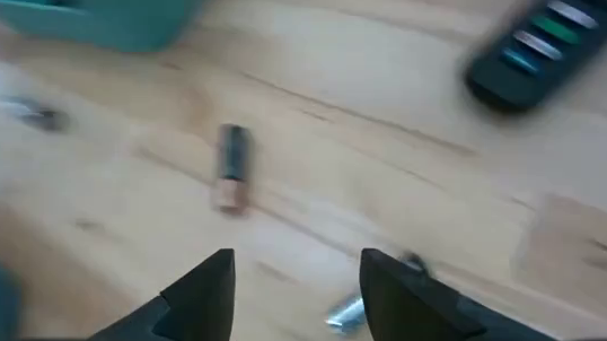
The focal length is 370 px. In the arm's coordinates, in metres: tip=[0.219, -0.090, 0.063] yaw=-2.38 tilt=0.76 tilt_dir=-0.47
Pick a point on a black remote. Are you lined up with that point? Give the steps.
Black remote: at (530, 60)
Where the gripper would land, going straight down: (327, 292)
Error right in the picture ≈ 0.100 m
Error up in the picture ≈ 0.099 m
Picture right, in the arm's axes = (cos(yaw), sin(yaw)) = (cos(-2.38), sin(-2.38)) = (-0.724, -0.690)
Picture up, in the arm's axes = (-sin(yaw), cos(yaw)) = (0.690, -0.724)
Move = error right × picture right + error up × picture up = 0.100 × (-0.724, -0.690) + 0.099 × (0.690, -0.724) = (-0.004, -0.141) m
New position = tip + move = (0.219, -0.090) + (-0.004, -0.141) = (0.215, -0.231) m
Length of the move = √((-0.004)² + (-0.141)²) = 0.141 m
Lined up (within 0.02 m)? 0.141 ≥ 0.02, so no
